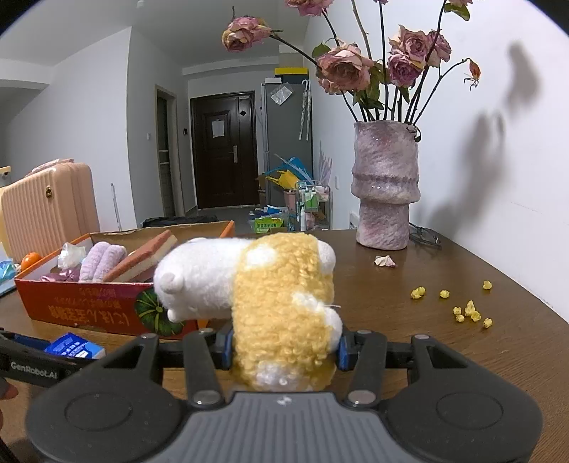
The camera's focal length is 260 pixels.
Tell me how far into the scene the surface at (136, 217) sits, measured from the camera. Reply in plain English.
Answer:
It's roughly 2.62m from the lens.
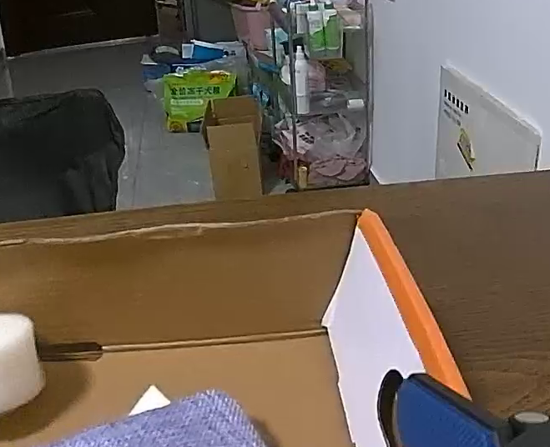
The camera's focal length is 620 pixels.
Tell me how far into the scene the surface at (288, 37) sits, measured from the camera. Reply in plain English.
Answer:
It's roughly 1.93m from the lens.
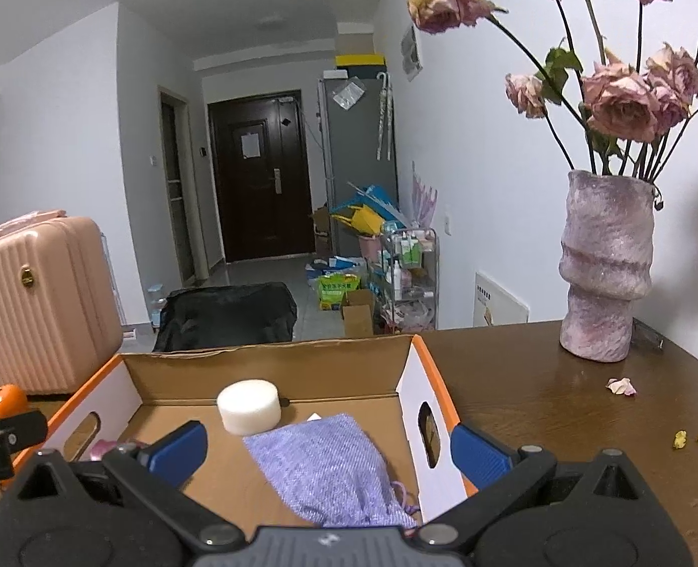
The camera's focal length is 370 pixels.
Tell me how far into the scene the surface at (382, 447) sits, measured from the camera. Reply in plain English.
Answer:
It's roughly 0.30m from the lens.
